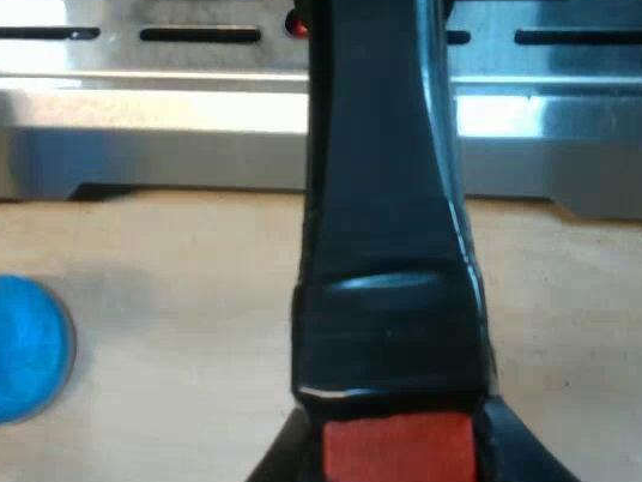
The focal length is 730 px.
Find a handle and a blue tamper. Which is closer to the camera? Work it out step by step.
Handle: pixel (389, 222), depth ≈ 9.5 cm
Blue tamper: pixel (22, 348), depth ≈ 23.5 cm
Compare the depths: 9.5 < 23.5
Answer: handle
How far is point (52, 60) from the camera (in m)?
0.22
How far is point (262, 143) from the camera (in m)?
0.22
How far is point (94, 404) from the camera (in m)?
0.25
